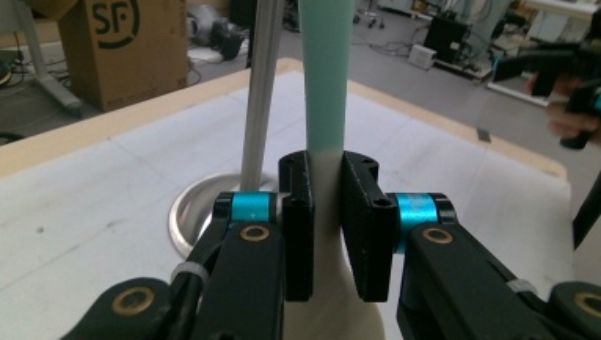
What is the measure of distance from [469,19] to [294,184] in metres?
3.593

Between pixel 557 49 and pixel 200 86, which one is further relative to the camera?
pixel 200 86

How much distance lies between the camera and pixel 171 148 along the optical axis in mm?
409

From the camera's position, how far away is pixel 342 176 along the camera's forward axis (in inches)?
3.67

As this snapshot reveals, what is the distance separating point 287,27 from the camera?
336.4 centimetres

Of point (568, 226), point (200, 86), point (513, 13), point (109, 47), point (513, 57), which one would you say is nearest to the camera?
point (513, 57)

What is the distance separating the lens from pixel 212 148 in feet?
1.392

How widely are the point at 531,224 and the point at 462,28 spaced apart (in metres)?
2.896

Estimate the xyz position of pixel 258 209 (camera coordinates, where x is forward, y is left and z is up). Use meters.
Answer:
(0.083, 0.010, -0.010)

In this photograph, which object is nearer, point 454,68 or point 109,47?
point 109,47

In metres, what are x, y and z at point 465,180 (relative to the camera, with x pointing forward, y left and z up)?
(0.458, -0.219, -0.015)

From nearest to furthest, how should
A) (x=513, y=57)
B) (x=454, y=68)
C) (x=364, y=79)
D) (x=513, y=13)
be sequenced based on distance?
(x=513, y=57)
(x=364, y=79)
(x=454, y=68)
(x=513, y=13)

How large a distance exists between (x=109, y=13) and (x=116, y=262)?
1.512m

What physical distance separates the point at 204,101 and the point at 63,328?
371mm

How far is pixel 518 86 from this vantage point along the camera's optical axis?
9.846 feet

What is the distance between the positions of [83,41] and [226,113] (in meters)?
1.338

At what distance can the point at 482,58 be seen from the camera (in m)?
3.193

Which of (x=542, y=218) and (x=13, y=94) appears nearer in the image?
(x=542, y=218)

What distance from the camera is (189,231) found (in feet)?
0.990

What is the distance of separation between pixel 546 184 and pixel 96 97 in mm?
1754

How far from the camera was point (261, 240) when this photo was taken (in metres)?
0.068

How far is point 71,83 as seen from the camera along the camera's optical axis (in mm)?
1671

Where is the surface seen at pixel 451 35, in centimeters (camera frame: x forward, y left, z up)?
(286.9, -127.0, 114.0)
